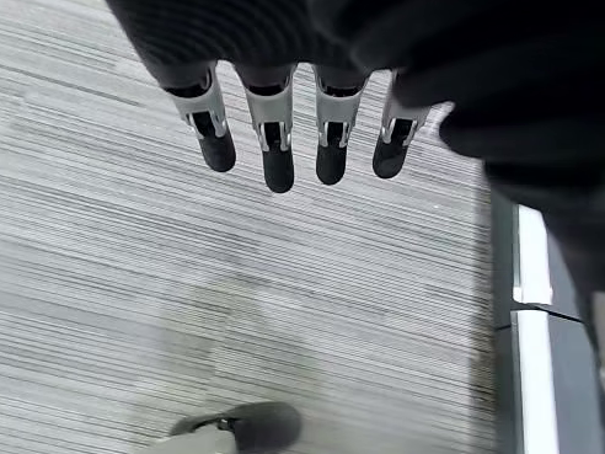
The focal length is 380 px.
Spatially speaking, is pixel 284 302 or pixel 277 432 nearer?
pixel 277 432

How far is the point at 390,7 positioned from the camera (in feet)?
0.198

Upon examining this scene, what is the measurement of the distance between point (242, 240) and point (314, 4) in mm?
516

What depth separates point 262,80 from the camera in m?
0.109

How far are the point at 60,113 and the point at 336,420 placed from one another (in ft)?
1.958

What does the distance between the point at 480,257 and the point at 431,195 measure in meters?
0.127

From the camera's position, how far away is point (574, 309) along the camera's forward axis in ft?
1.500

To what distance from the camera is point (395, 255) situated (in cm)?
60.1

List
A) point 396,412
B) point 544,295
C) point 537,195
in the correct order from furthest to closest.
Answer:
1. point 396,412
2. point 544,295
3. point 537,195

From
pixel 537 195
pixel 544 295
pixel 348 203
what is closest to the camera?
pixel 537 195

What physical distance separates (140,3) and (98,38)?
2.272 ft

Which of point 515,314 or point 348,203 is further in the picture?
point 348,203

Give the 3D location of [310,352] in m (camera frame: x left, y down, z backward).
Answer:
(-0.011, 0.176, -0.538)

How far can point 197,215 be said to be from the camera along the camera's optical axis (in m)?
0.570

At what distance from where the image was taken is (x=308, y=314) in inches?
21.78

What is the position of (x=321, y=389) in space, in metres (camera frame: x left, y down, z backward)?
(-0.026, 0.222, -0.526)

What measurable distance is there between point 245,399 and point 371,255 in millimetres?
273

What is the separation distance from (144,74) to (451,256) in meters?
0.574

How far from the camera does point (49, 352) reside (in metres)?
0.488

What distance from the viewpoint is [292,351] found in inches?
21.08

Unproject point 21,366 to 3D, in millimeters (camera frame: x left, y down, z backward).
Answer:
(348, 172, -479)

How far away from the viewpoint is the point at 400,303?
0.578 m

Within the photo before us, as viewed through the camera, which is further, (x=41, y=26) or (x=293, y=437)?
(x=41, y=26)
